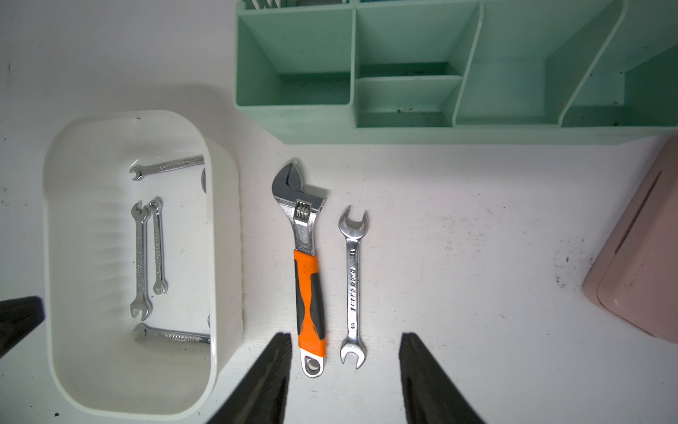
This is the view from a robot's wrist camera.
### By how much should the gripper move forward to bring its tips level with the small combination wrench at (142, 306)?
12.8 centimetres.

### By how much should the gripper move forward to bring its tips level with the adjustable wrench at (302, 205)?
15.2 centimetres.

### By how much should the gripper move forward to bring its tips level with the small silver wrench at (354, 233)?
14.4 centimetres.

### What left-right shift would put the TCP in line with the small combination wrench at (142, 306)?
22.1 centimetres left.

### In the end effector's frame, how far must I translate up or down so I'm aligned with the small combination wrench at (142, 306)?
11.9 centimetres down.

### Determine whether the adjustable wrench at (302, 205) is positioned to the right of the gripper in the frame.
Nope.

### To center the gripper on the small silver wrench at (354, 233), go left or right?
Right.

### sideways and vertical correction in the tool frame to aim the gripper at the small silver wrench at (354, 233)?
1.4 centimetres right; 3.9 centimetres down.

